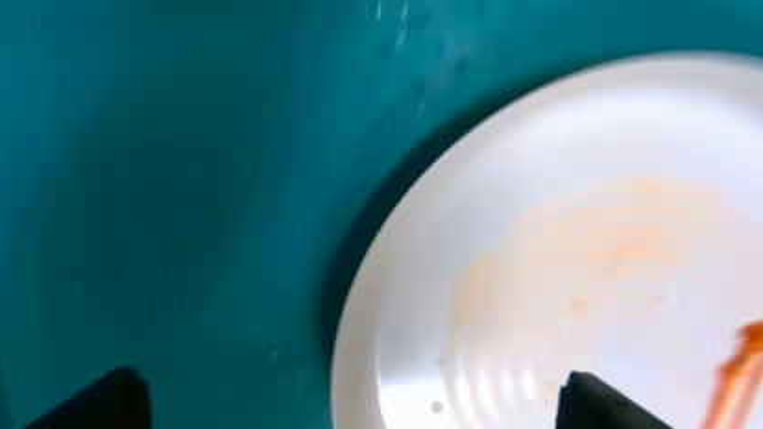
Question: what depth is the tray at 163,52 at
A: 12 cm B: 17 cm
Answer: B

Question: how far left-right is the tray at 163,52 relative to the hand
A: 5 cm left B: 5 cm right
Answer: A

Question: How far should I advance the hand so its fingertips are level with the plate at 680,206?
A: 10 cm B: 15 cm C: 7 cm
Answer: A

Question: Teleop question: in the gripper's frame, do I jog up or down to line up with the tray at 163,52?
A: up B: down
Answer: A

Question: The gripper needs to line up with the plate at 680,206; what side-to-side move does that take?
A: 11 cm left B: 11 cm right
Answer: B

